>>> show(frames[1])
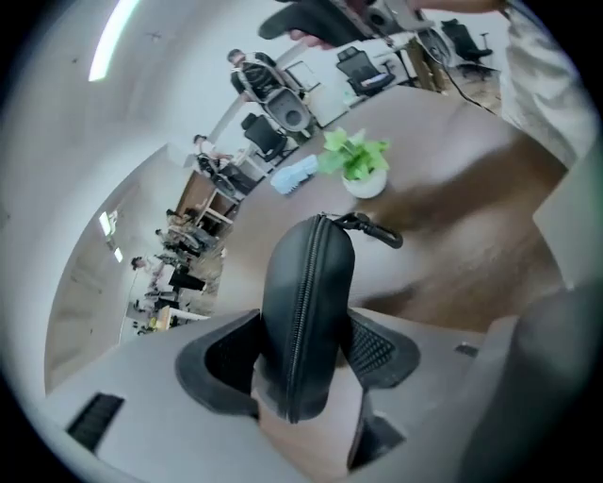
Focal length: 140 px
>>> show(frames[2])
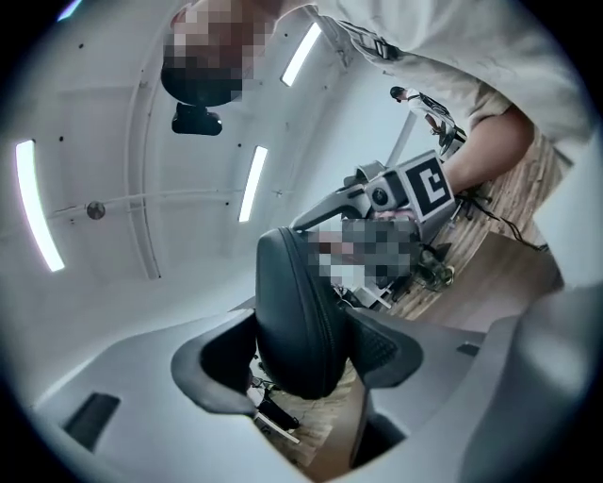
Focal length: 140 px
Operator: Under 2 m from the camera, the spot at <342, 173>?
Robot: no
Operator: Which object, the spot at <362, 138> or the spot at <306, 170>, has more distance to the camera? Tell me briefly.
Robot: My answer is the spot at <306, 170>.
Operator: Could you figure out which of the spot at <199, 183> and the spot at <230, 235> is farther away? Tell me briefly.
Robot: Probably the spot at <230, 235>.
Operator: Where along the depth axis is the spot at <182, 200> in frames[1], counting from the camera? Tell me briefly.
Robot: Roughly 3.31 m.
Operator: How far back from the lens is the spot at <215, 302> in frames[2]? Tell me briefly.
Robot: 2.13 m from the camera.
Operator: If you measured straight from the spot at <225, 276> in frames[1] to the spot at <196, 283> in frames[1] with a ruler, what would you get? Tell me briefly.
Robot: It comes to 3.14 m.
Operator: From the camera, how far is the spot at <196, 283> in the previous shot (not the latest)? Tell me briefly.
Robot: Maybe 2.67 m.
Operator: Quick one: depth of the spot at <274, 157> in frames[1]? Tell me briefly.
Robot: Depth: 2.22 m.
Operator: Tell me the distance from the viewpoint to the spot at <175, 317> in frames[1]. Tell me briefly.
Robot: 2.31 m.
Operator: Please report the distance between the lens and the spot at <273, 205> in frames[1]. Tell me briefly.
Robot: Approximately 0.40 m.
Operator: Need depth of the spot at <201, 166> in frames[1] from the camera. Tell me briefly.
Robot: It's roughly 1.79 m from the lens.
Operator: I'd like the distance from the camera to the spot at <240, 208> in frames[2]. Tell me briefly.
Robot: Depth: 2.10 m.
